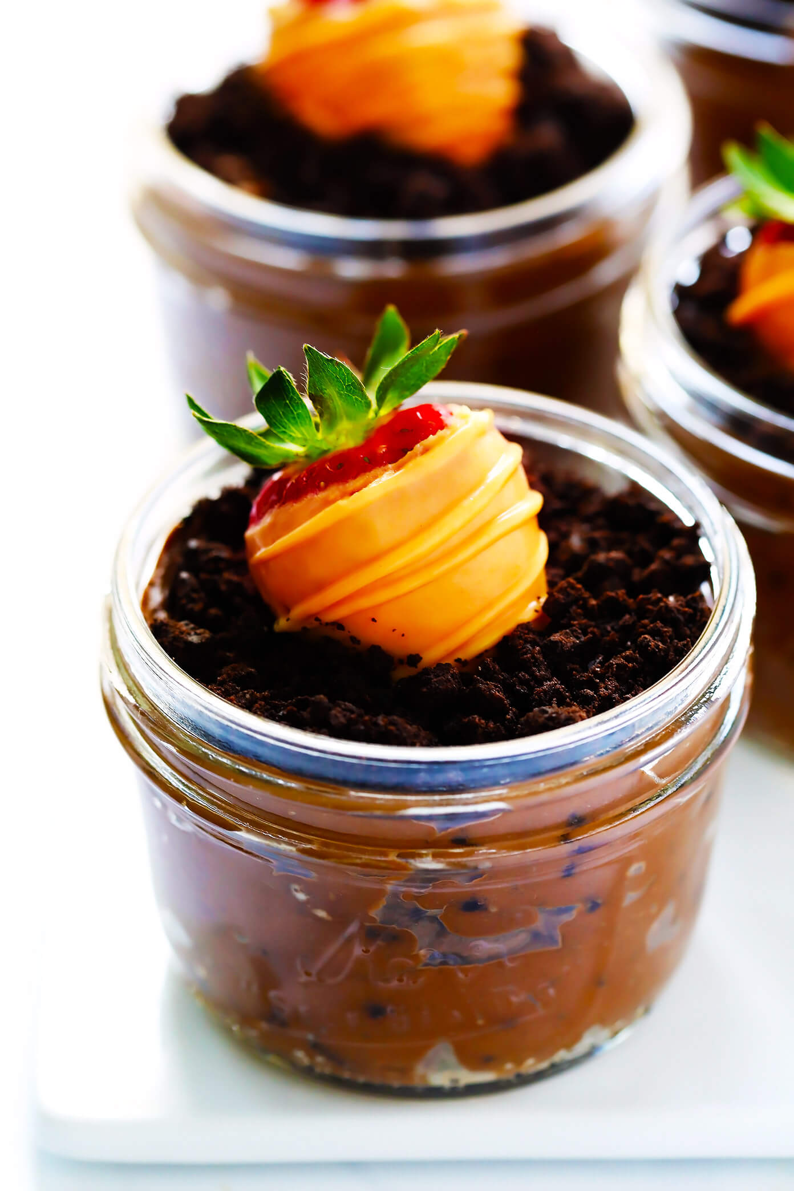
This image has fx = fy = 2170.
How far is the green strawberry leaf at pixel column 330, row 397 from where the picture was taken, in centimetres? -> 23.8 cm.
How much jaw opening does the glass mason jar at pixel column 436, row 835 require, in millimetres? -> 77 mm.
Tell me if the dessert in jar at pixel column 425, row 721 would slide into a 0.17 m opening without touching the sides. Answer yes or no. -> Yes.
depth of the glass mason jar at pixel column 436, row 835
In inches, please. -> 8.9 in.
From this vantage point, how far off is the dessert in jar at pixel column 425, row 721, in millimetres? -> 234 mm.
